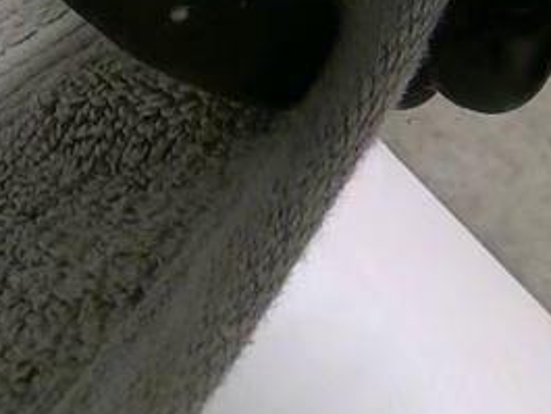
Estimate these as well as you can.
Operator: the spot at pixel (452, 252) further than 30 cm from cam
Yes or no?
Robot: yes
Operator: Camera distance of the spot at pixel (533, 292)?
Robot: 54.9 cm
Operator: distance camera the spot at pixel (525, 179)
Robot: 54.0 cm
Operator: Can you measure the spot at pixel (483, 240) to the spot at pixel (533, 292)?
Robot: 4.9 cm
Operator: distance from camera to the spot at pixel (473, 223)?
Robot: 56.4 cm
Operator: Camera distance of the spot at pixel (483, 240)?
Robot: 56.2 cm
